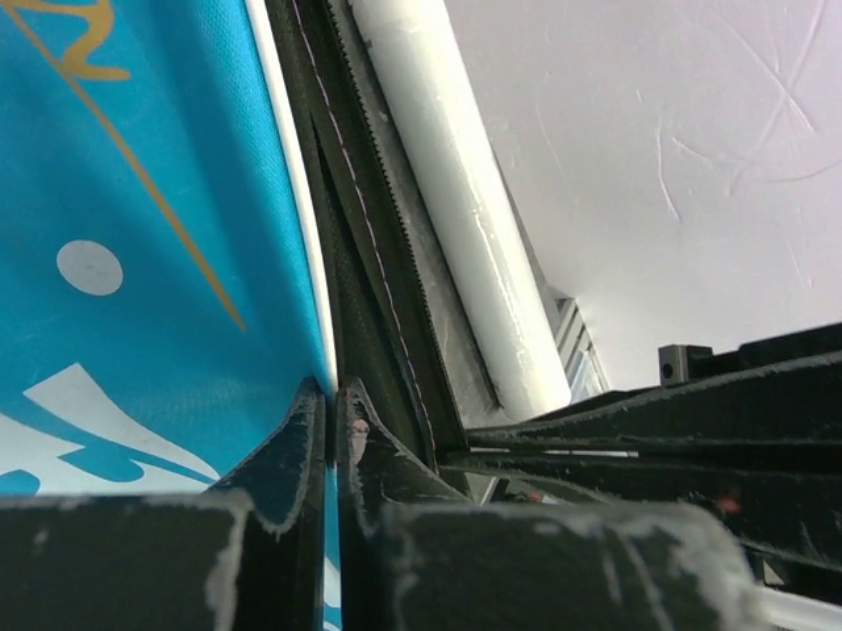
To push the white tube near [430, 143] away from the gripper, which side of it should your hand go on, left or right, as seen from the camera? -> left
Would at least one of these be false in the camera view: 'the white tube is right of the gripper', 'the gripper is left of the white tube'? -> no
Would you be wrong to say the blue cover near [46, 335] is in neither the centre nor the right of the picture? -> no
